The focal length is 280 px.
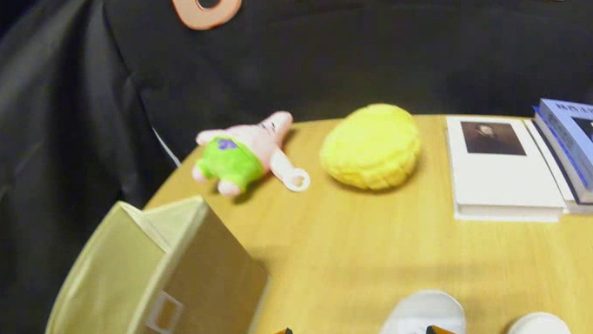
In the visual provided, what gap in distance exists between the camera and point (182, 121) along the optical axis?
106.2 centimetres

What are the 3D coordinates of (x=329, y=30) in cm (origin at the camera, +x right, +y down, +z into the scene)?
(6.2, -40.4, 65.4)

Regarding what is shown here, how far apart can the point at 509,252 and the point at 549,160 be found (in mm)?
221

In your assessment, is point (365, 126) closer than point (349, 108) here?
Yes

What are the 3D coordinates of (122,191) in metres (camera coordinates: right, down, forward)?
(-0.702, 0.072, 0.985)

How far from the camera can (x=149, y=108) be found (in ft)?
3.440

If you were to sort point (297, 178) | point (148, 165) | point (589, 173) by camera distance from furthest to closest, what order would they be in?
point (148, 165) → point (297, 178) → point (589, 173)

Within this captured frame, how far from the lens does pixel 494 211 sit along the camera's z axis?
0.311 meters

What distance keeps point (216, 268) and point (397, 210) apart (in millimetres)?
266

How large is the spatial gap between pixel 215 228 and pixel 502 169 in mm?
402

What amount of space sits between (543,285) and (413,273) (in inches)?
6.45

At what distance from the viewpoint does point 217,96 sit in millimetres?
936

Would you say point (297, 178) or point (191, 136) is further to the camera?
point (191, 136)

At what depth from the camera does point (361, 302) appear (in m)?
0.283

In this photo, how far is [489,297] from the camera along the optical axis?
224 millimetres

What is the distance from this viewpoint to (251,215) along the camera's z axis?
1.617ft

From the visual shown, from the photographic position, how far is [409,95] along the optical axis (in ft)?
2.237

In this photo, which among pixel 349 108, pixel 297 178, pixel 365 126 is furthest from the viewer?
pixel 349 108

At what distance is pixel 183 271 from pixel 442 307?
24.1 centimetres

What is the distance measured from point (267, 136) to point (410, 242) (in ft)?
1.214

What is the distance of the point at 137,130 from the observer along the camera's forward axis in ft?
3.342

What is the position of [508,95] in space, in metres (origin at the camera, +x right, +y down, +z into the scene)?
(0.501, -0.236, 0.551)

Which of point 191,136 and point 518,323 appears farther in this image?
point 191,136
